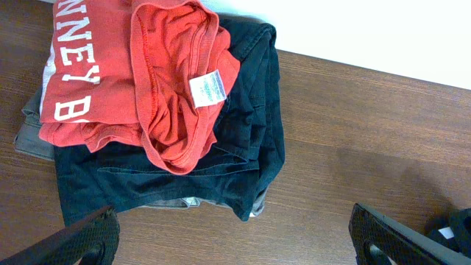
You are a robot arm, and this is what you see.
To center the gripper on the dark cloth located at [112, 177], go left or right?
left
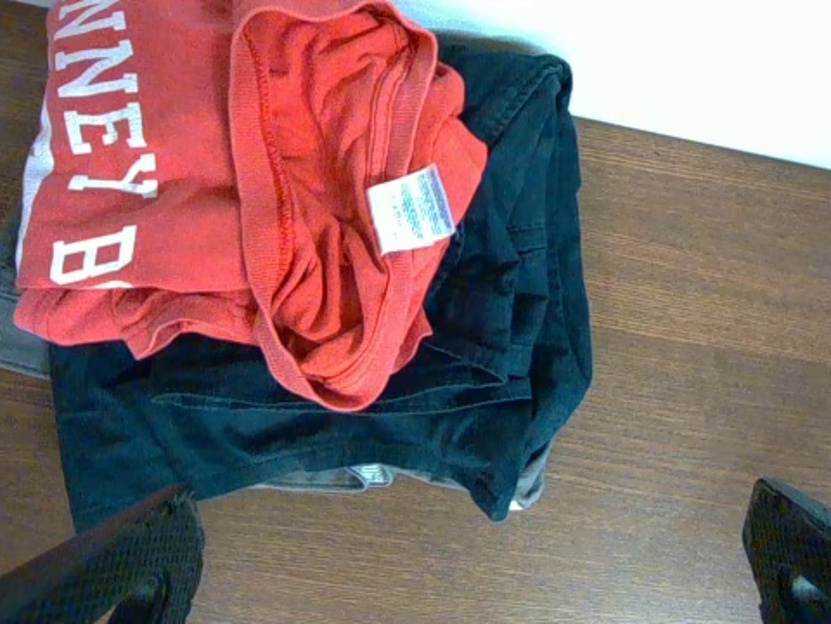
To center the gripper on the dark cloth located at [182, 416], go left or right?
left
